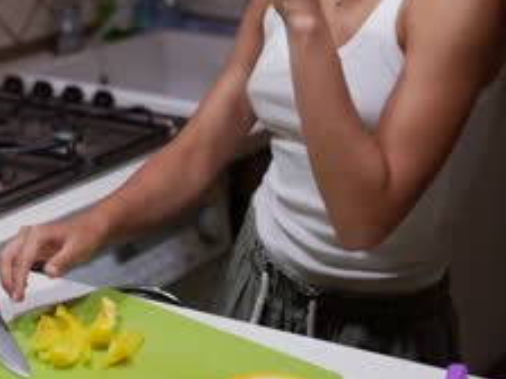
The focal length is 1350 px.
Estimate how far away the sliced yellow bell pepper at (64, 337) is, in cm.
135.4
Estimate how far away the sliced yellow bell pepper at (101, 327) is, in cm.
136.1
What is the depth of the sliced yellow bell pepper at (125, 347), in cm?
133.6
